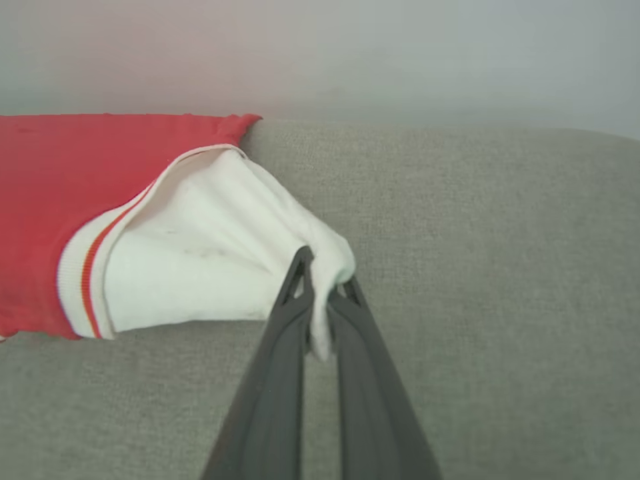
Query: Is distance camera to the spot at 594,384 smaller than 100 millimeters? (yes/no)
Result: no
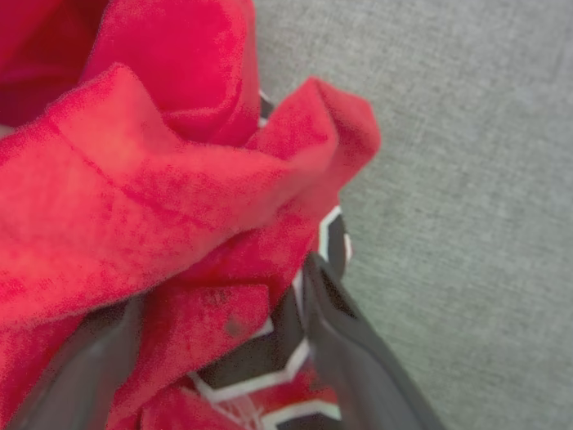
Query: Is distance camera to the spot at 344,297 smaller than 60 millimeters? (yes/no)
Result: no
